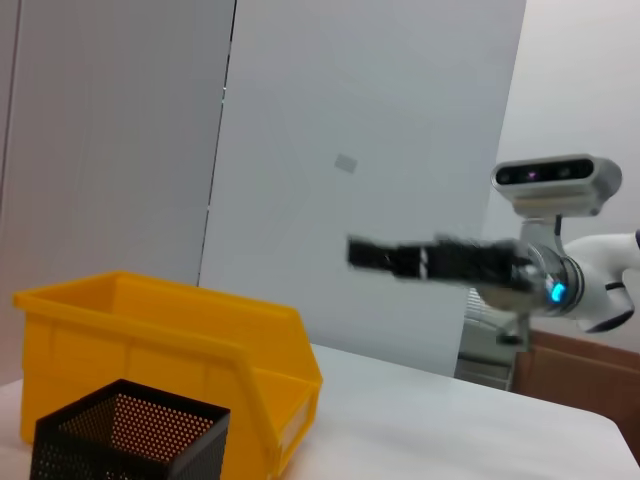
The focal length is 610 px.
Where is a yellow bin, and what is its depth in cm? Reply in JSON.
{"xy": [232, 352], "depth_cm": 41.8}
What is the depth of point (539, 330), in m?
2.866
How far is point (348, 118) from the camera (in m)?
0.871
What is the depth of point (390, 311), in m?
0.890
